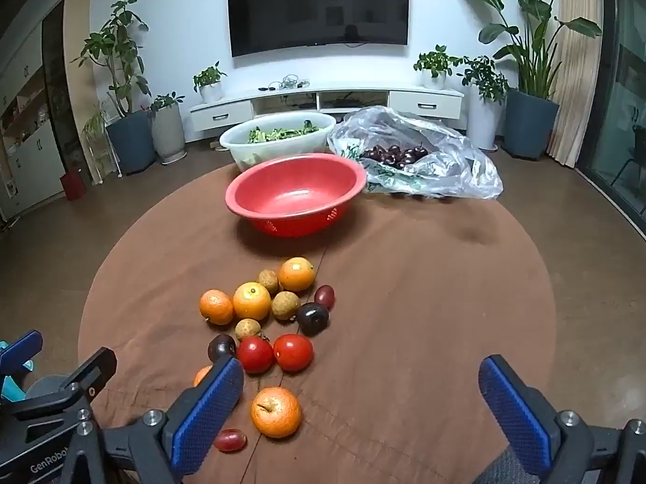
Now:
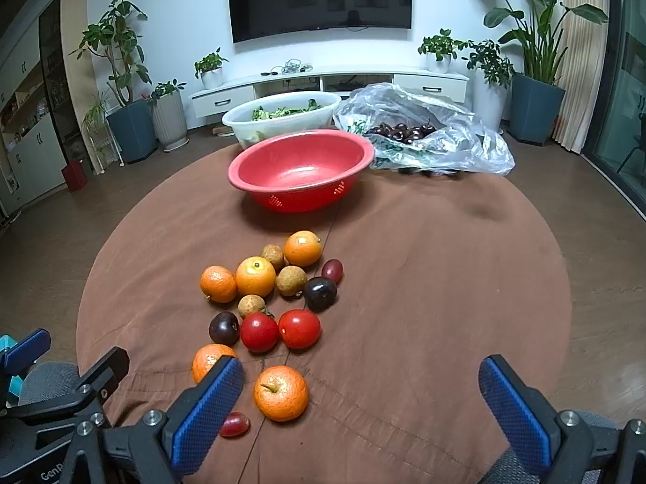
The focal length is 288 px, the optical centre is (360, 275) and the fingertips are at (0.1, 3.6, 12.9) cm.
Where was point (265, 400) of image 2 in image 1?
[261, 419]
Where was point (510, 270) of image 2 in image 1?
[497, 294]
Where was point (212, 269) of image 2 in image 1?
[210, 293]
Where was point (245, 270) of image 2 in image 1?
[242, 296]
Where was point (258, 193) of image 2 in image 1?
[254, 219]
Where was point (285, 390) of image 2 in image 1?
[280, 410]
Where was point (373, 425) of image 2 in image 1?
[362, 443]
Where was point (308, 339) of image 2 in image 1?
[301, 362]
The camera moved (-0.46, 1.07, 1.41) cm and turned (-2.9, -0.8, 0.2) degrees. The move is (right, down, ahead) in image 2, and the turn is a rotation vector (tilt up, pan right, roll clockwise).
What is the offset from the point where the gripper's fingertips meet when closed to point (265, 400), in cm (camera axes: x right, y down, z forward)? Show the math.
Match in image 1: (261, 419)
Lens distortion: too large to triangulate
Estimated depth ≈ 16.9 cm
Right of the camera ≈ -6.2 cm
Down from the camera ≈ 8.2 cm
From the fingertips = (right, down, depth) - fingertips = (-6.2, 8.2, 16.9) - (0.1, 3.6, 12.9) = (-6.3, 4.6, 4.0) cm
Between the fingers? no
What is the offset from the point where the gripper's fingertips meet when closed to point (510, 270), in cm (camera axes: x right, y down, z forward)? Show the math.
Match in image 1: (497, 294)
Lens distortion: too large to triangulate
Estimated depth ≈ 28.2 cm
Right of the camera ≈ 16.3 cm
Down from the camera ≈ -0.5 cm
From the fingertips = (right, down, depth) - fingertips = (16.3, -0.5, 28.2) - (0.1, 3.6, 12.9) = (16.2, -4.1, 15.3) cm
Between the fingers? no
